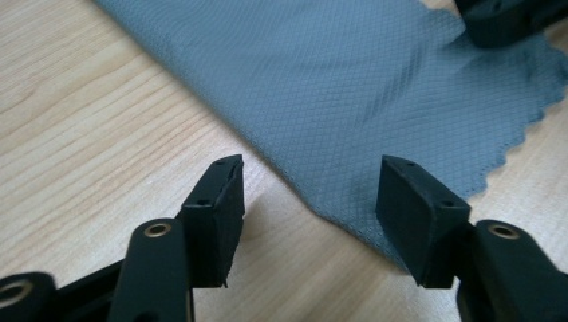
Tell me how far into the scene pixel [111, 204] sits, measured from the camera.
11.7cm from the camera.
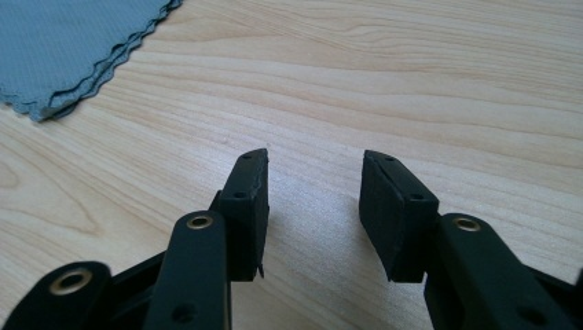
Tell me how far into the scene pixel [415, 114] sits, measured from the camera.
13.5cm from the camera.
